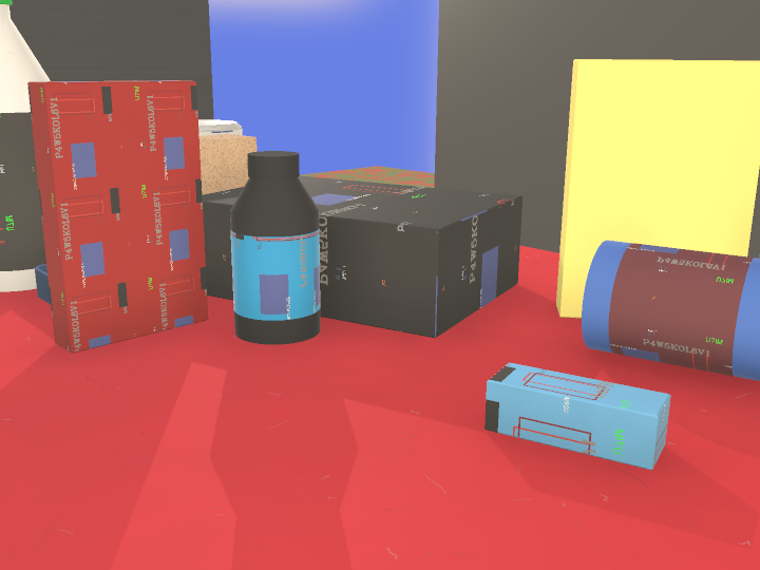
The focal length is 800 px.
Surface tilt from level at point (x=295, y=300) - 90 deg
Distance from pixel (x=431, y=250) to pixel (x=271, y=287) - 9.5 cm
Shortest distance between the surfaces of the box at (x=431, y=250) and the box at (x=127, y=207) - 3.6 cm
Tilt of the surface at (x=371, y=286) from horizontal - 90 deg
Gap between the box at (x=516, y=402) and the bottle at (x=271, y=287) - 14.3 cm
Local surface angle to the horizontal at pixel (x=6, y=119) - 90 deg
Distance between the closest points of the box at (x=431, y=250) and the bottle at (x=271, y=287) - 1.0 cm
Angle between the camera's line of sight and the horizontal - 15 deg
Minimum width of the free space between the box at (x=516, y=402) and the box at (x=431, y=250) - 10.5 cm
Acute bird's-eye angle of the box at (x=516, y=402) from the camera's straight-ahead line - 60 deg
